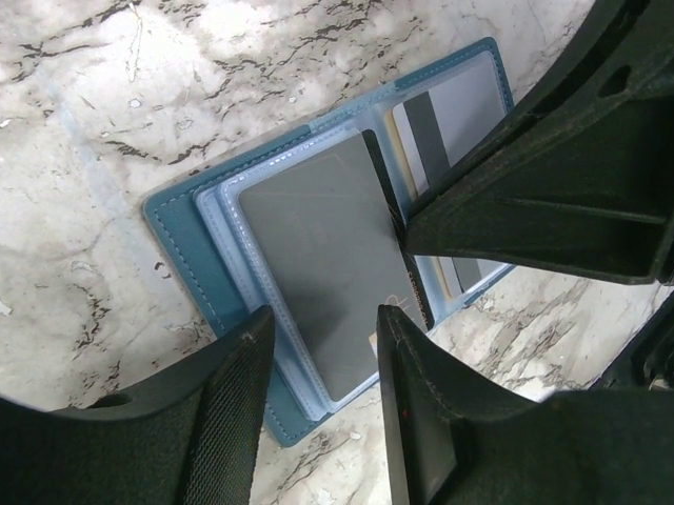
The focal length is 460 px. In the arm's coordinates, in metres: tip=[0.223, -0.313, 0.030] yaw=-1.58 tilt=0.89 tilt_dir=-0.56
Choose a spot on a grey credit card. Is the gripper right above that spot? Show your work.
Grey credit card: at (316, 209)
Where the gripper would land: (303, 305)
Gap right in the picture ≈ 0.005 m
Gap up in the picture ≈ 0.034 m
Picture right, in the arm's axes = (cos(yaw), sin(yaw)) = (cos(-1.58), sin(-1.58)) = (-0.009, -1.000)
Picture up, in the arm's axes = (-sin(yaw), cos(yaw)) = (1.000, -0.009)
Move = gap right · picture right + gap up · picture up = 0.005 · (-0.009, -1.000) + 0.034 · (1.000, -0.009) = (0.034, -0.005) m
Goal = tip + move = (0.223, -0.313) + (0.034, -0.005) = (0.257, -0.318) m
Distance to move = √(0.034² + (-0.005)²) = 0.034 m
Lined up (within 0.02 m)? 0.034 ≥ 0.02, so no
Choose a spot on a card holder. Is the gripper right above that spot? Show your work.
Card holder: at (202, 225)
Where the gripper would land: (303, 305)
Gap right in the picture ≈ -0.033 m
Gap up in the picture ≈ 0.030 m
Picture right, in the arm's axes = (cos(yaw), sin(yaw)) = (cos(-1.58), sin(-1.58)) = (-0.009, -1.000)
Picture up, in the arm's axes = (-sin(yaw), cos(yaw)) = (1.000, -0.009)
Move = gap right · picture right + gap up · picture up = -0.033 · (-0.009, -1.000) + 0.030 · (1.000, -0.009) = (0.030, 0.033) m
Goal = tip + move = (0.223, -0.313) + (0.030, 0.033) = (0.253, -0.280) m
Distance to move = √(0.030² + 0.033²) = 0.045 m
Lined up (within 0.02 m)? 0.045 ≥ 0.02, so no
